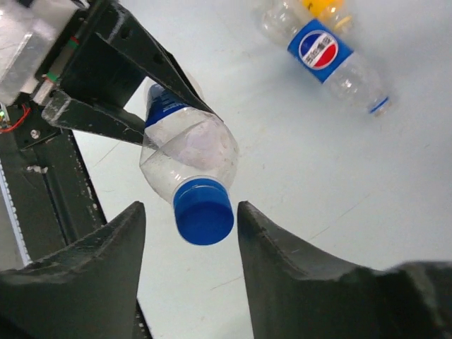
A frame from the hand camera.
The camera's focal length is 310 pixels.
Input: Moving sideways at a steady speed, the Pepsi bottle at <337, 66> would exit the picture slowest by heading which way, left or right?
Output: Left
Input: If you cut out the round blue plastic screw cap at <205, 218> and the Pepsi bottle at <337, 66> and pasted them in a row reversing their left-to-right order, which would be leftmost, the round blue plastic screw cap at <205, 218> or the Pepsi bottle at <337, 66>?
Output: The Pepsi bottle
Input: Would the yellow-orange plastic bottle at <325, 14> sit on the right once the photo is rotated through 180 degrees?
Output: No
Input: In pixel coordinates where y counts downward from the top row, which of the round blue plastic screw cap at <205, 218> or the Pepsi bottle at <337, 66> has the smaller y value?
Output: The Pepsi bottle
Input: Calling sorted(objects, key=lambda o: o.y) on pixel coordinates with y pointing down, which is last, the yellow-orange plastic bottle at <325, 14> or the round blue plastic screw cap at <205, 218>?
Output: The round blue plastic screw cap
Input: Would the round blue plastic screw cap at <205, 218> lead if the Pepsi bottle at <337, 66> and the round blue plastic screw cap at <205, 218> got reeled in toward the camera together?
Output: Yes
